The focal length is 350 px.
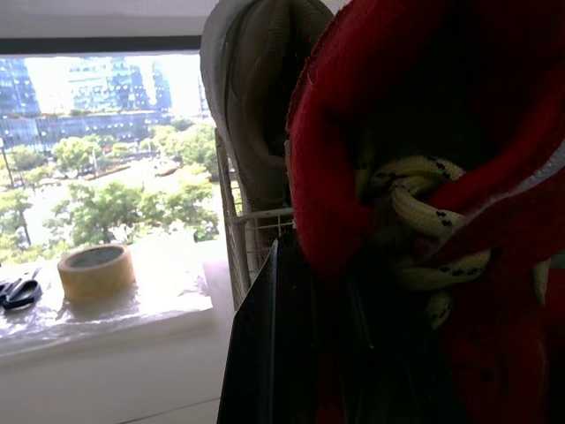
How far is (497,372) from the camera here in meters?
0.084

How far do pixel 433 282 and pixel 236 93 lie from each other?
5.28 inches

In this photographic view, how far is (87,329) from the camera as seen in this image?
1.298ft

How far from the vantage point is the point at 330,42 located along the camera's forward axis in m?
0.062

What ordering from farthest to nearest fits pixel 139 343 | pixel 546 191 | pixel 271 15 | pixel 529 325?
1. pixel 139 343
2. pixel 271 15
3. pixel 529 325
4. pixel 546 191

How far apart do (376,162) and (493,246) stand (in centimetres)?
2.7

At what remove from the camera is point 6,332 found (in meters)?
0.398

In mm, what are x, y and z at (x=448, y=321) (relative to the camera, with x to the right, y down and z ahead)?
(36, 24, 76)

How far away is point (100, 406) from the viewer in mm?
298

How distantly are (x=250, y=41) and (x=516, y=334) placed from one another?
14.7 centimetres

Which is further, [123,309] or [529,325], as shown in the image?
[123,309]

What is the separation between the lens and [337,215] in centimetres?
6.0

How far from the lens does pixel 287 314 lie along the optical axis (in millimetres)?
62

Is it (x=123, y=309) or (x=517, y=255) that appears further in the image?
(x=123, y=309)

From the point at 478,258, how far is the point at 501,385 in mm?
44

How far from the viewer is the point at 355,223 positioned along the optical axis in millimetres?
61

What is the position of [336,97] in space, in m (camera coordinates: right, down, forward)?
(0.009, -0.020, 0.061)

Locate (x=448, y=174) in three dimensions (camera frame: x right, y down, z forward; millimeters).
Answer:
(31, -7, 67)

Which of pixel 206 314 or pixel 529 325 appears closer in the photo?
pixel 529 325

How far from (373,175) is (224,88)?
0.122m

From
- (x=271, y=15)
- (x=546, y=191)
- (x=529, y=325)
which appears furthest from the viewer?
(x=271, y=15)

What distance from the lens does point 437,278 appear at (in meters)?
0.067

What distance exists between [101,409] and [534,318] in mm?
338
